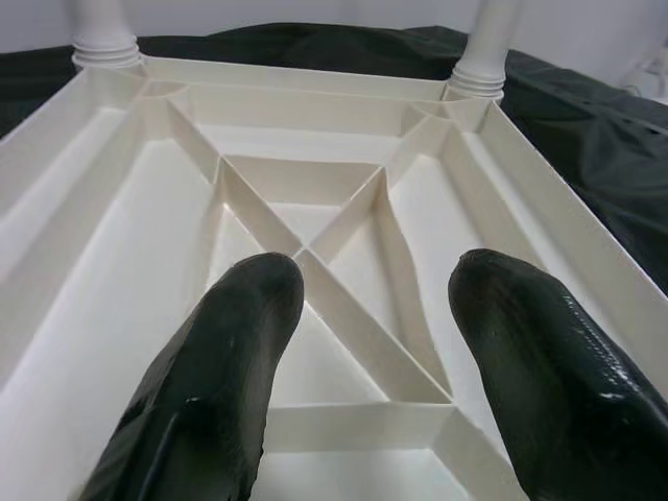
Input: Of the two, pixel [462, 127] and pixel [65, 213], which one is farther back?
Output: Pixel [462, 127].
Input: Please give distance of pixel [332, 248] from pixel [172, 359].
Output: 14.4 cm.
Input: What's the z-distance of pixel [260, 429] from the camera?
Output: 7.6 cm.
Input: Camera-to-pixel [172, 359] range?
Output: 6.2 cm.
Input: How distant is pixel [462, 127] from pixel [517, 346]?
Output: 28.4 cm.
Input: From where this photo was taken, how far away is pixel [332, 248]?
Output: 20.4 cm.
